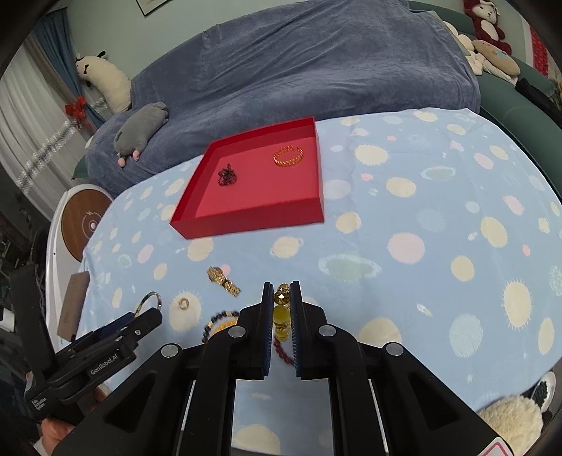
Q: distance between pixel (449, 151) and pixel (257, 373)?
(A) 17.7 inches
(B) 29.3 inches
A
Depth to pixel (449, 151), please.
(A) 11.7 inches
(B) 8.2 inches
A
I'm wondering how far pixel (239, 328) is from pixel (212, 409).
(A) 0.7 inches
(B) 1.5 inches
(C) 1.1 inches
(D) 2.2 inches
B
